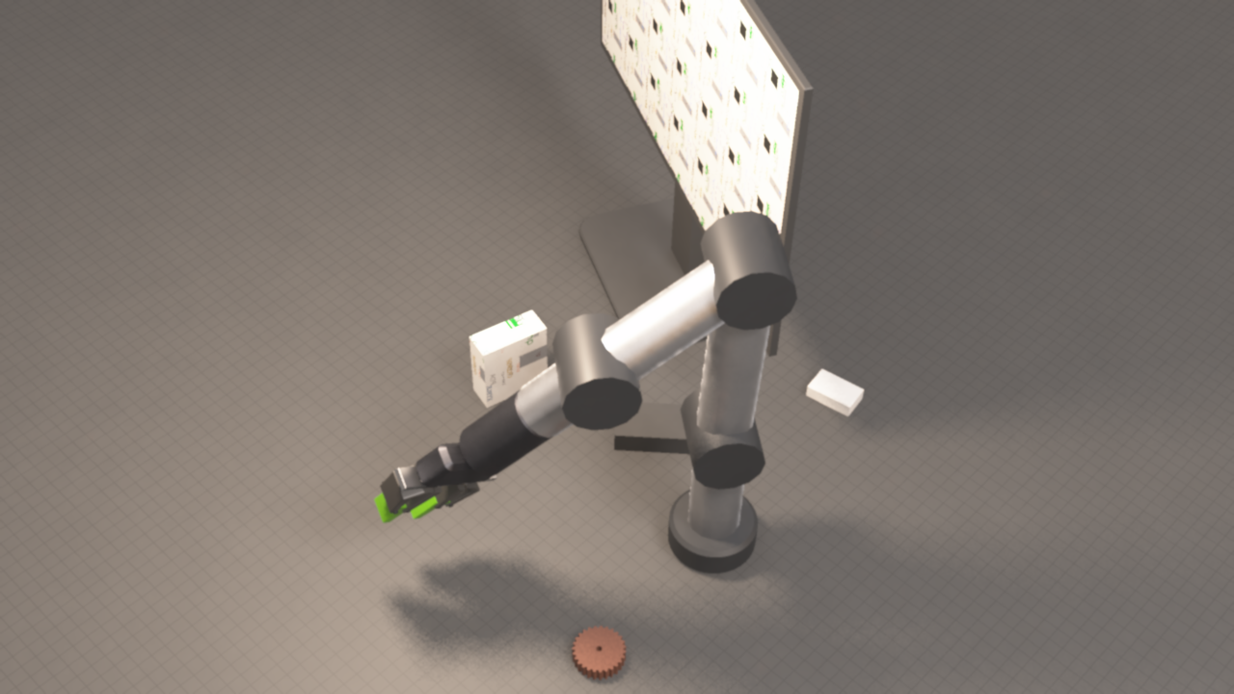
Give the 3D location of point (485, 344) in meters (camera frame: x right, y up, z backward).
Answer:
(-0.133, 0.002, -1.563)

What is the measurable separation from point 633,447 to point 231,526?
404mm

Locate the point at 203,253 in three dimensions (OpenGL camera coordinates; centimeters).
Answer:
(-47.0, 10.7, -176.4)

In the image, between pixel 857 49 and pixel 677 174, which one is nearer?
pixel 677 174

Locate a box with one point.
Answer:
[508, 357]

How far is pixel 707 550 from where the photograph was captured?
145.6 centimetres

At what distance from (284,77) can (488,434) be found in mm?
859

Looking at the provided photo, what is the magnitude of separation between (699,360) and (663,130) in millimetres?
249

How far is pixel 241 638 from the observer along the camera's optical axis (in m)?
1.423

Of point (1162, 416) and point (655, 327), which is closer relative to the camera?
point (655, 327)

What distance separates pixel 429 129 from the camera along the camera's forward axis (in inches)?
75.53

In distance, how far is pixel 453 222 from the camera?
5.925 feet

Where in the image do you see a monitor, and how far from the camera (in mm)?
[704, 133], 1525 mm

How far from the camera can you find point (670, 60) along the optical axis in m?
1.576

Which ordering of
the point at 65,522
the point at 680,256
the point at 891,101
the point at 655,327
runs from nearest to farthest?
the point at 655,327 → the point at 65,522 → the point at 680,256 → the point at 891,101

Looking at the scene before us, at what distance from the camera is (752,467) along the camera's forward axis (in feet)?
4.504

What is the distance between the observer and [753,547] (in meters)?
1.488

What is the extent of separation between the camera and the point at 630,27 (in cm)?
168.8

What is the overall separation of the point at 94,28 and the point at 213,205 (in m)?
0.405
